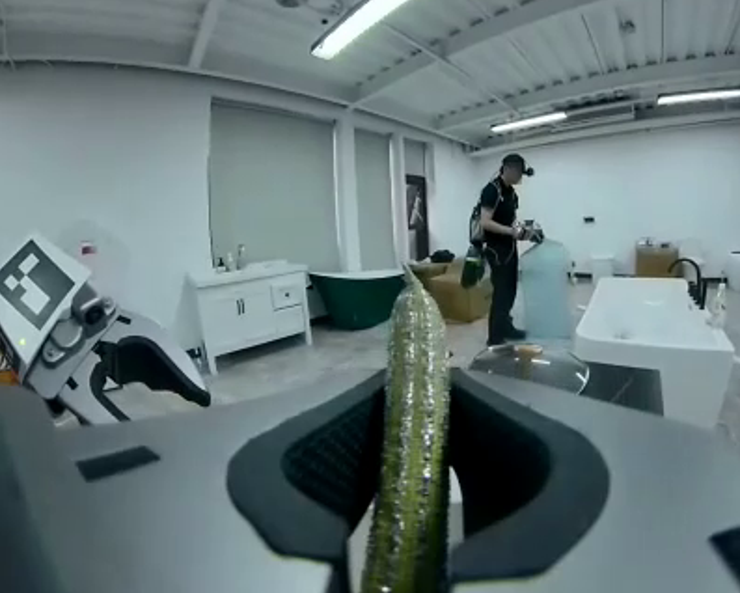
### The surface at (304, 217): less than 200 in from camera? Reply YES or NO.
YES

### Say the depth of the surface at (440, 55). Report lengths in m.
1.987 m

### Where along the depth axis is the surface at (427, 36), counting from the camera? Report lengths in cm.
186.9 cm

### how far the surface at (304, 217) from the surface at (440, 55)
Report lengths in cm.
236.8 cm

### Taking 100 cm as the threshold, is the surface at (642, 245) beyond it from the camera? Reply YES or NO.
YES

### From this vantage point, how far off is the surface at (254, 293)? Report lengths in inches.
101.4 in

